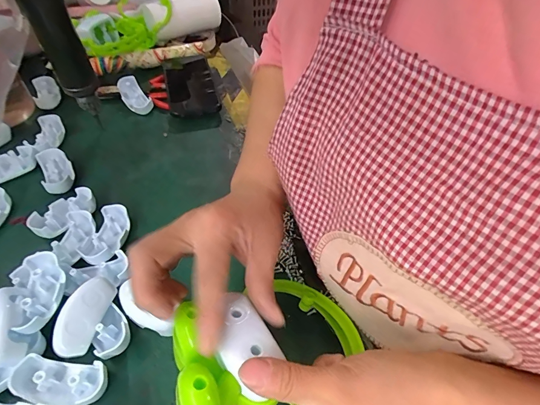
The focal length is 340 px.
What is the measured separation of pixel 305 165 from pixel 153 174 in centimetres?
26.3

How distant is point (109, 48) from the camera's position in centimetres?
53.8

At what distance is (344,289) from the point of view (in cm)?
24.5

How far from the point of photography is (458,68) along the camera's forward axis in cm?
16.7

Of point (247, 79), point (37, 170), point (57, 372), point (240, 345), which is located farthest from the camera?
point (247, 79)

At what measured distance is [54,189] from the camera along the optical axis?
38.3 cm

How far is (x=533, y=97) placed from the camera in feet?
0.496

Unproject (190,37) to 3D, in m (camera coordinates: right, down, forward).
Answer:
(-0.157, -0.325, 0.667)

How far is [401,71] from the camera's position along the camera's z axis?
17.7 cm

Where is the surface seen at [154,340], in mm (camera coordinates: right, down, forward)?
(-102, 121, 298)

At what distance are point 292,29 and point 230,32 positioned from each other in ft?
3.155

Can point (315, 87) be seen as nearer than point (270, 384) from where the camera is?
No

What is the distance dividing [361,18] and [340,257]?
5.90 inches

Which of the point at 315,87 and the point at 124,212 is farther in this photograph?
the point at 124,212

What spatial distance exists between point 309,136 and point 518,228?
0.424ft

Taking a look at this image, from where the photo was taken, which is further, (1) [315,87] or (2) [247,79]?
(2) [247,79]

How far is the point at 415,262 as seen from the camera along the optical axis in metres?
0.173

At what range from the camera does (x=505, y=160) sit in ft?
0.478

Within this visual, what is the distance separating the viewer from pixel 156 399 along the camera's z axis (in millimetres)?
270

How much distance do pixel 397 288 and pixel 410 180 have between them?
0.211ft

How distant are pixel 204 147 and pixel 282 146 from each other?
246mm

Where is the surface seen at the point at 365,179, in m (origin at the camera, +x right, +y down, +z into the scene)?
(0.054, -0.013, 0.191)

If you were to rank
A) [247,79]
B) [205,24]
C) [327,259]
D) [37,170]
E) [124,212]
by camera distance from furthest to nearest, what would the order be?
[247,79] > [205,24] > [37,170] > [124,212] > [327,259]
